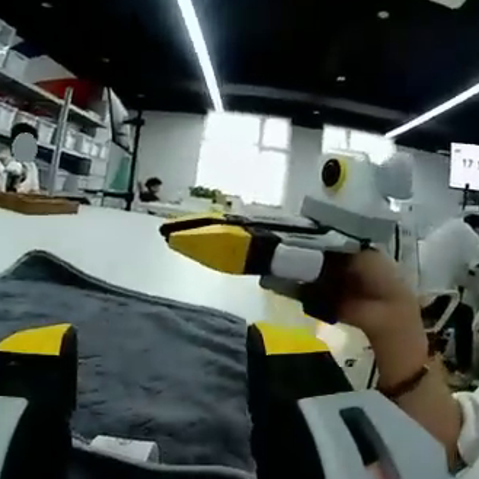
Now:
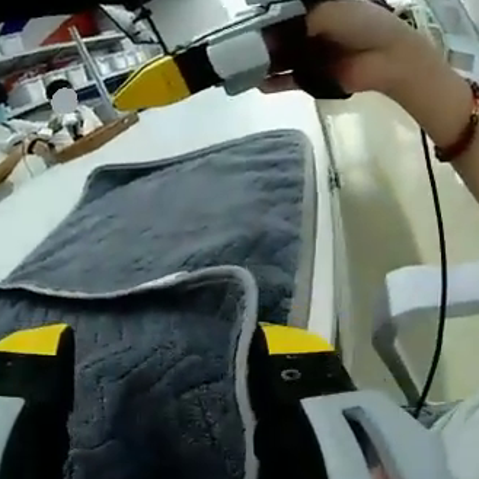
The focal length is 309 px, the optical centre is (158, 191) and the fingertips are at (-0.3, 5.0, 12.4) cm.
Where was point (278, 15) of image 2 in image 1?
[341, 246]
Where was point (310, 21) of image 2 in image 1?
[355, 259]
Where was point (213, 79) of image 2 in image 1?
[263, 268]
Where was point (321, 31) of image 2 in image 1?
[357, 270]
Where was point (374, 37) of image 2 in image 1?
[389, 291]
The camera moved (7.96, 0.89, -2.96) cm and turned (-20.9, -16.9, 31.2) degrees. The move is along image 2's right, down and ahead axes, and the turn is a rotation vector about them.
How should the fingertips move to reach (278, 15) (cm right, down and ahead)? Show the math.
Same point in image 1: (341, 246)
Lens distortion: too large to triangulate
Depth ~ 14.7 cm
Right of the camera ~ 7.0 cm
Down from the camera ~ -10.2 cm
From the fingertips = (right, down, depth) - fingertips = (7.0, -10.2, 14.7) - (-0.3, 5.0, 12.4) = (7.3, -15.2, 2.3) cm
Is that point where the fingertips would close? no
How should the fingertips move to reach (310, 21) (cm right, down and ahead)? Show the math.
Same point in image 1: (355, 259)
Lens distortion: too large to triangulate
Depth ~ 15.0 cm
Right of the camera ~ 9.3 cm
Down from the camera ~ -10.4 cm
From the fingertips = (right, down, depth) - fingertips = (9.3, -10.4, 15.0) - (-0.3, 5.0, 12.4) = (9.6, -15.4, 2.6) cm
Is that point where the fingertips would close? no
